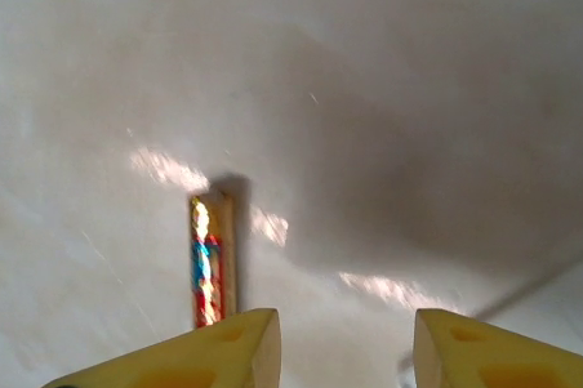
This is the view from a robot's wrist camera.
[INFO] sideways move to the battery at (209, 279): 31 millimetres left.
[INFO] TCP approach distance the battery at (209, 279): 20 millimetres.
